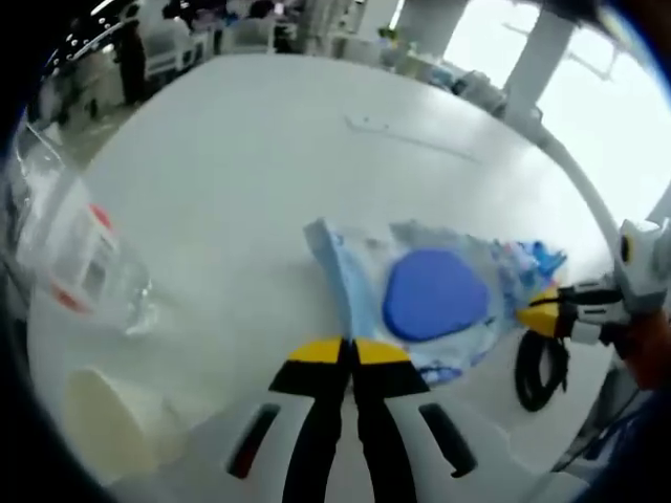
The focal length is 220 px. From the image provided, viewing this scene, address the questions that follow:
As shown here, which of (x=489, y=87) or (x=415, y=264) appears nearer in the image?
(x=415, y=264)

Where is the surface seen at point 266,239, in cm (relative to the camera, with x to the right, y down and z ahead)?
(-6.0, -0.5, 16.5)

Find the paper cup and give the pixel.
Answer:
(110, 424)

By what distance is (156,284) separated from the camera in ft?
0.40

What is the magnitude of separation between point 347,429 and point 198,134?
13.61 inches

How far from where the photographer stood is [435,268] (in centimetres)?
17.0

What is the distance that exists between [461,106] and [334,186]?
80.6 cm

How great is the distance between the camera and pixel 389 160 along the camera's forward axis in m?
0.27

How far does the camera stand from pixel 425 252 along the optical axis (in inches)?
6.93

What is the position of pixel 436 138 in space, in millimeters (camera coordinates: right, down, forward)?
(172, -200, 354)

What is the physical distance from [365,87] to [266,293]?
0.53 m

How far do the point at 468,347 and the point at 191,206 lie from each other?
26.5cm

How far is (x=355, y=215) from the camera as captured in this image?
0.653ft

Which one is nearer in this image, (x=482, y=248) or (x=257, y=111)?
(x=482, y=248)

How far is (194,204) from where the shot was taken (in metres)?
0.17

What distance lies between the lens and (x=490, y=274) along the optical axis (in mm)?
186

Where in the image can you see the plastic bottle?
(89,262)

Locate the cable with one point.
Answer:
(540, 369)

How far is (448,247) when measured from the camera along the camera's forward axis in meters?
0.19

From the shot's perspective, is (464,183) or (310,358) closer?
(310,358)
